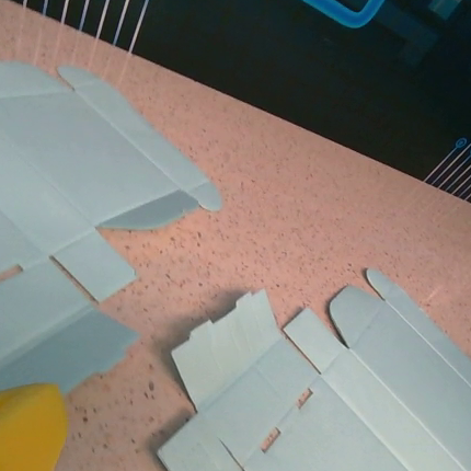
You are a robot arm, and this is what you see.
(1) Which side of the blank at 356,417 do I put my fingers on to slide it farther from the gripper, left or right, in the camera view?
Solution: Left.
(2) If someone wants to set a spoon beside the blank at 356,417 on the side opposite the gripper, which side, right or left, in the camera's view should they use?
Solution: Right.
